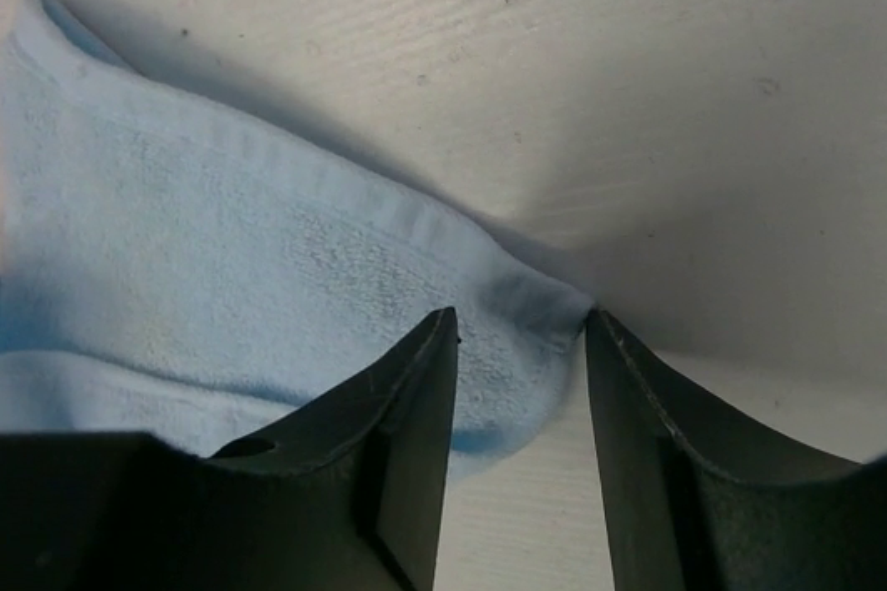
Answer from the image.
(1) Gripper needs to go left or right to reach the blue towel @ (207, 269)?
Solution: Should be left.
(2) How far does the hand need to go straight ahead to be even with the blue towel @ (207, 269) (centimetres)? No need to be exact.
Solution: Something like 3 centimetres.
